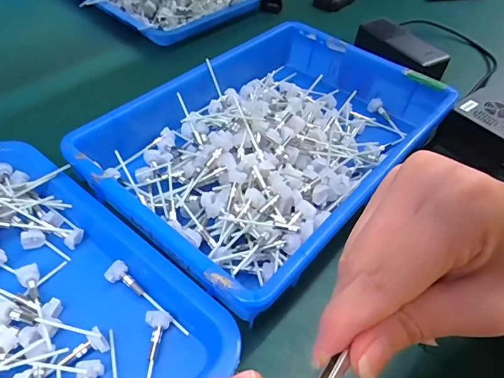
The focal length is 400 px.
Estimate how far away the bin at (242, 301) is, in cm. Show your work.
Edges: (394, 63), (195, 282)
Actual span ≈ 31.6 cm
Span in pixels = √((394 - 195)² + (282 - 63)²) = 296 px
Distance from the camera = focal length × actual span / span in pixels = 400 × 31.6 / 296 = 42.7 cm
